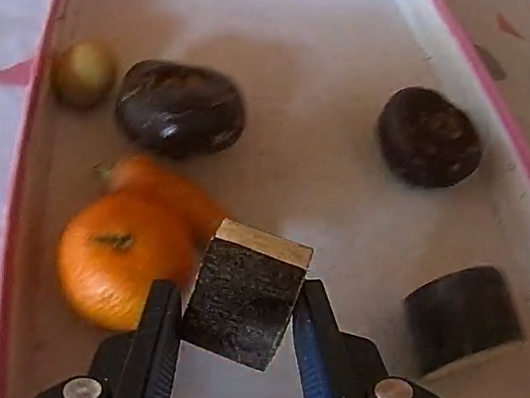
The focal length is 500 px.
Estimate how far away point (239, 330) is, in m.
0.103
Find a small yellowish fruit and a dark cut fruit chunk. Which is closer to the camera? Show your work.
Small yellowish fruit: pixel (83, 73), depth: about 17.9 cm
Dark cut fruit chunk: pixel (247, 300), depth: about 10.3 cm
Depths: 10.3 < 17.9
Answer: dark cut fruit chunk
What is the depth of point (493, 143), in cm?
19.6
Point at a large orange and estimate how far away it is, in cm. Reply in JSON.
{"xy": [116, 268], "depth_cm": 12.3}
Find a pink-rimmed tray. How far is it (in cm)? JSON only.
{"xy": [320, 219], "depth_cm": 18.0}
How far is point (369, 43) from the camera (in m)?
0.246
